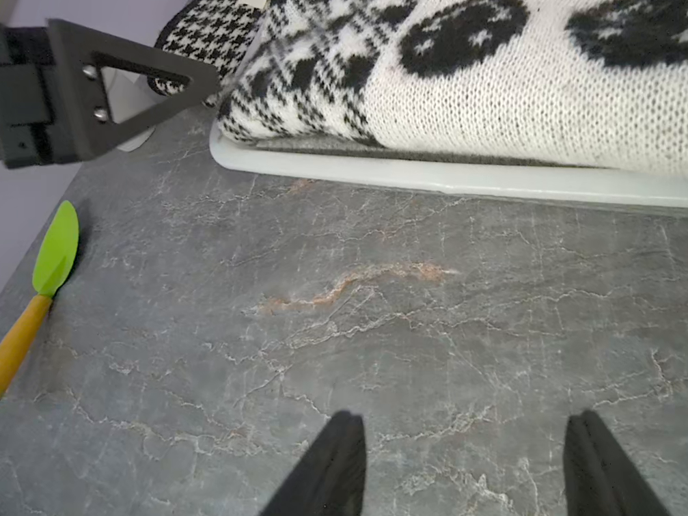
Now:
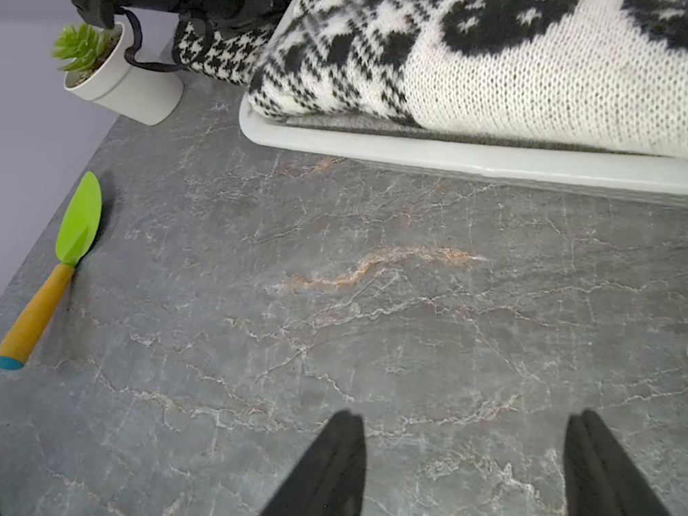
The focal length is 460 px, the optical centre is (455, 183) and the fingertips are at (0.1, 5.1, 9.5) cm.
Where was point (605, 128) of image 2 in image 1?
[552, 144]
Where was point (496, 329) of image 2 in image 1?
[469, 341]
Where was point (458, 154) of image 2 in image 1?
[420, 172]
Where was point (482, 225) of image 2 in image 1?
[454, 238]
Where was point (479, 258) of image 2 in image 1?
[452, 272]
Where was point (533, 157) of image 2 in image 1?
[490, 173]
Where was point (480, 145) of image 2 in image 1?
[441, 162]
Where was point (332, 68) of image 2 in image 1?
[296, 93]
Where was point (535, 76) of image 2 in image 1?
[485, 95]
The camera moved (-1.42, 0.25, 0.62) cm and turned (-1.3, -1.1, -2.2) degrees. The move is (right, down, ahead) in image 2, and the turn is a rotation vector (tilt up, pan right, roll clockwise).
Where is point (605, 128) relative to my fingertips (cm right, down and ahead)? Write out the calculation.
In image 1: (552, 144)
Lens distortion: small
With the camera's turn undone = (552, 144) rotated by (1.3, 1.1, 2.2) degrees = (563, 137)
Disparity in x = 563 - 605 = -42 px
Pixels from centre = 563 - 455 = 108 px
Depth = (focal length * move right - pixels from centre * move ahead) / disparity = (460 * (-1.42) - 108 * 0.62) / (-42) = (-653.2 - 66.96) / (-42) = -720.16 / (-42) = 17.1 cm
Right of the camera = (x - centre x) * depth / focal length = (605 - 455) * 17.1 / 460 = 5.6 cm
Down from the camera = (y - centre y) * depth / focal length = (128 - 183) * 17.1 / 460 = -2.0 cm
Offset = (right, down, depth) - fingertips = (5.6, -2.0, 17.1) - (0.1, 5.1, 9.5) = (5.5, -7.1, 7.6) cm
Would closing now pinch that exact spot? no
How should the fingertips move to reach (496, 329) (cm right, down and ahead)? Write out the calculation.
In image 1: (469, 341)
Lens distortion: small
With the camera's turn undone = (469, 341) rotated by (1.3, 1.1, 2.2) degrees = (472, 330)
Disparity in x = 472 - 496 = -24 px
Pixels from centre = 472 - 455 = 17 px
Depth = (focal length * move right - pixels from centre * move ahead) / disparity = (460 * (-1.42) - 17 * 0.62) / (-24) = (-653.2 - 10.54) / (-24) = -663.74 / (-24) = 27.7 cm
Right of the camera: about 2.4 cm
Down from the camera: about 8.2 cm
Offset = (right, down, depth) - fingertips = (2.4, 8.2, 27.7) - (0.1, 5.1, 9.5) = (2.3, 3.1, 18.2) cm
Would closing now pinch that exact spot? no
